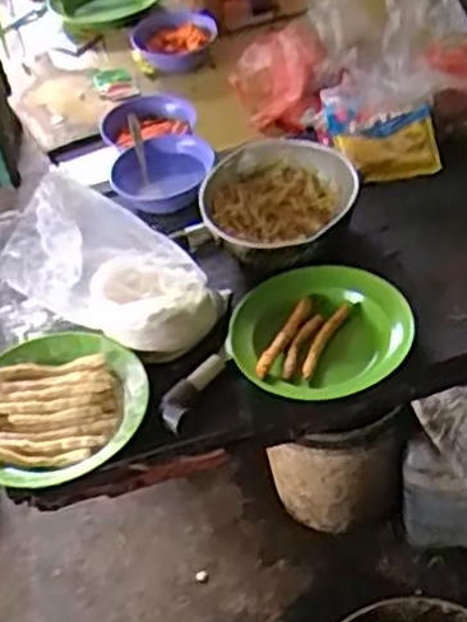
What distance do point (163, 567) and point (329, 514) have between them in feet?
1.215

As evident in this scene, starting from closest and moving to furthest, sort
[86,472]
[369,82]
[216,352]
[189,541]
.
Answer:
[86,472] < [216,352] < [369,82] < [189,541]

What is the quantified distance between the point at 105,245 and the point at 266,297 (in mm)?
203

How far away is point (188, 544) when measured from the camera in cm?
170.7

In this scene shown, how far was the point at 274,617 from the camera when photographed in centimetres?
153.1

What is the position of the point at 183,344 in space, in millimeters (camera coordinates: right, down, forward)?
(-60, 42, 1007)

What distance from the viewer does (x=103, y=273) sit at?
98.8 cm

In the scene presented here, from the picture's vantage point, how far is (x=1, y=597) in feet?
5.436

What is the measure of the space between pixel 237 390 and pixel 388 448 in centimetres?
58.2

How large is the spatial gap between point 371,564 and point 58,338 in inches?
33.00

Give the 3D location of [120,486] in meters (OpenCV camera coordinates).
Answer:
(-0.131, 0.204, 0.949)

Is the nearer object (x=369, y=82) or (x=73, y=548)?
(x=369, y=82)

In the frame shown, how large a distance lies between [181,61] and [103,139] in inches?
11.69

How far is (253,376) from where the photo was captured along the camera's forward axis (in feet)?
3.126

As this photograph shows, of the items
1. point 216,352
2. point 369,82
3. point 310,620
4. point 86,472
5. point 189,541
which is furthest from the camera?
point 189,541

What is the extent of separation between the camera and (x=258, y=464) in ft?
5.661

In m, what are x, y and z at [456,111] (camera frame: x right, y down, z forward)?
(0.326, -0.289, 1.217)

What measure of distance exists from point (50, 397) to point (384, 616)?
604 mm

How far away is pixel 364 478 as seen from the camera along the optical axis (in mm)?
1529

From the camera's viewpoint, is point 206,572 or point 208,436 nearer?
point 208,436

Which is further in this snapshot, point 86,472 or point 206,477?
point 206,477

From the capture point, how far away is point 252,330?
1.010m

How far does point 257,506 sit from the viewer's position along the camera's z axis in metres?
1.708
